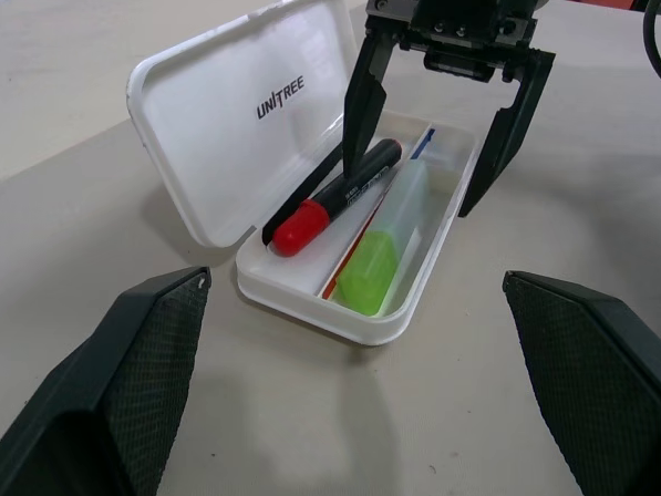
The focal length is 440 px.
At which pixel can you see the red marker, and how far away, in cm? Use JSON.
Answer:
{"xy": [331, 199], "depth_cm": 20.0}

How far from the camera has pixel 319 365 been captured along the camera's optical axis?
161 mm

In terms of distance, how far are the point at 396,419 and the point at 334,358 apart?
0.032m

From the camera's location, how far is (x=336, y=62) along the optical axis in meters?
0.242

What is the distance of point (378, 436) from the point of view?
5.60 inches

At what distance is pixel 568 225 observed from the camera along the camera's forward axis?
0.733 ft

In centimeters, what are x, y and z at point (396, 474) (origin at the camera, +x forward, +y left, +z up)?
(13.4, -2.1, -7.1)

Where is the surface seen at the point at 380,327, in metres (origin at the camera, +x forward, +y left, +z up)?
(0.141, -0.016, -0.026)

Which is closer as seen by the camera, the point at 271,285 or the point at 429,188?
the point at 271,285

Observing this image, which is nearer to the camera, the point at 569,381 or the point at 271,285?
the point at 569,381

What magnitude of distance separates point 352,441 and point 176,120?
0.122m

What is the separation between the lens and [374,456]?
0.138m

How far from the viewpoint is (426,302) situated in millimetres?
184

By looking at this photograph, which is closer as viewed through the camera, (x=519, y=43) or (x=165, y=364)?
(x=165, y=364)

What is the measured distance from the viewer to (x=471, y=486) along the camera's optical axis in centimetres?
13.0

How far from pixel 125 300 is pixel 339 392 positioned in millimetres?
98

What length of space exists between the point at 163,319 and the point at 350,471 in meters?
0.090

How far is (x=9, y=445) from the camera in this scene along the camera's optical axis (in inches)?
2.07
